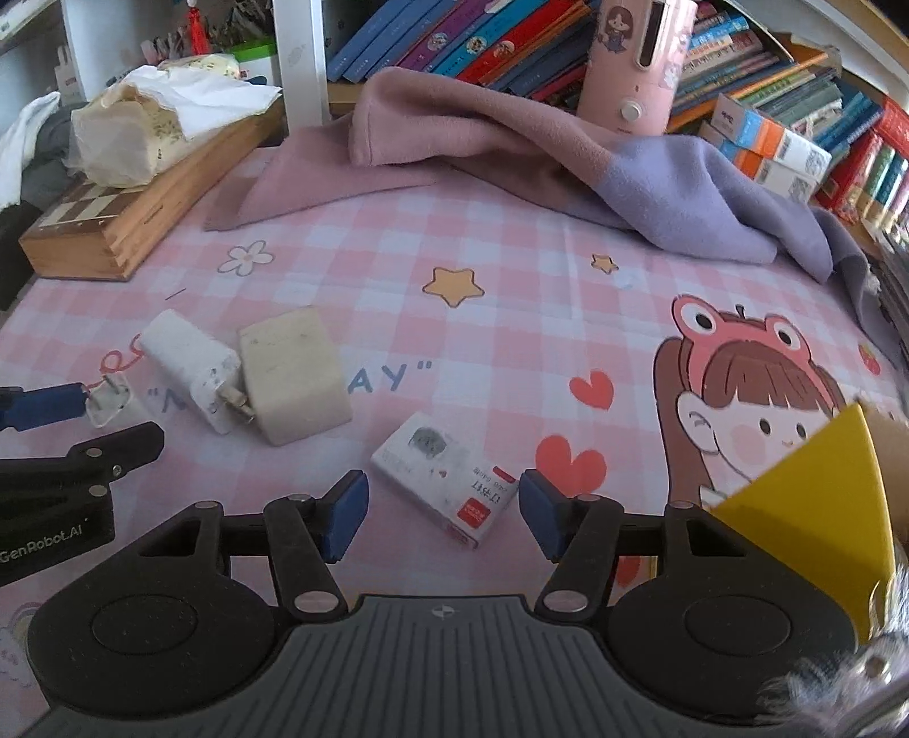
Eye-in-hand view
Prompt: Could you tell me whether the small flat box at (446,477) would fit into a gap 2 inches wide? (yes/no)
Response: Yes.

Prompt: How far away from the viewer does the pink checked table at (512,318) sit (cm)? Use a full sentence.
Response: From the viewpoint of this photo, the pink checked table at (512,318) is 23.9 centimeters away.

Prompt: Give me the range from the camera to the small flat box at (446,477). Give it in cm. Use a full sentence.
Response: From where the picture was taken, the small flat box at (446,477) is about 16.6 centimeters away.

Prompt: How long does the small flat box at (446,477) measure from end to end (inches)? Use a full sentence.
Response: The length of the small flat box at (446,477) is about 2.2 inches.

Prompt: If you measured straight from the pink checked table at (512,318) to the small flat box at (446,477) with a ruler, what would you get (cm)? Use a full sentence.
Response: The direct distance between the pink checked table at (512,318) and the small flat box at (446,477) works out to 11.0 centimeters.

